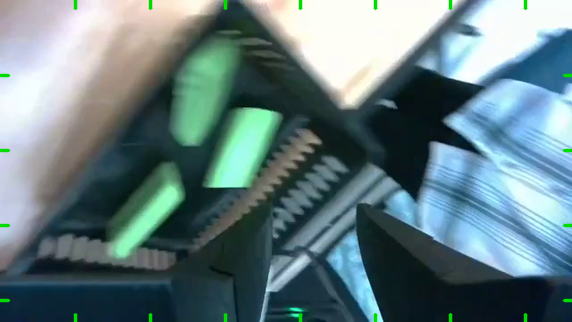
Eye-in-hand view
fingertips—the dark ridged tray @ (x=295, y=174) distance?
6.5 centimeters
